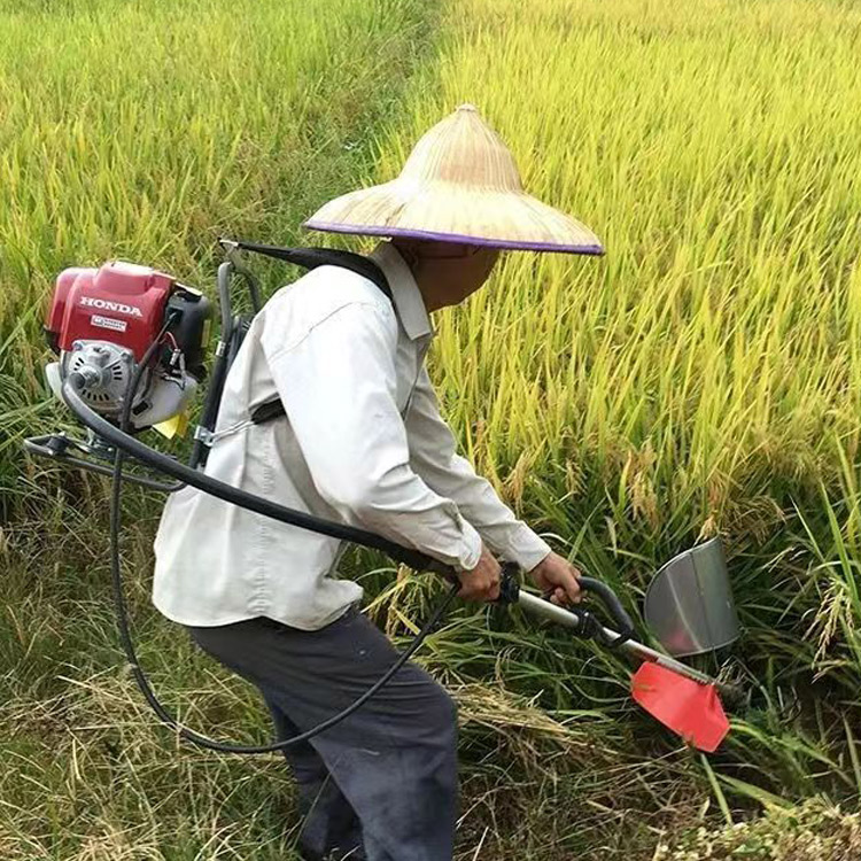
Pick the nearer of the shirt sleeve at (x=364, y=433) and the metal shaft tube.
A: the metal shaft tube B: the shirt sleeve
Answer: B
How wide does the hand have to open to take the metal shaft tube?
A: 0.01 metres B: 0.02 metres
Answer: B
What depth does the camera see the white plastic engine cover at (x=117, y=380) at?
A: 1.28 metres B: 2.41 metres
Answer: B
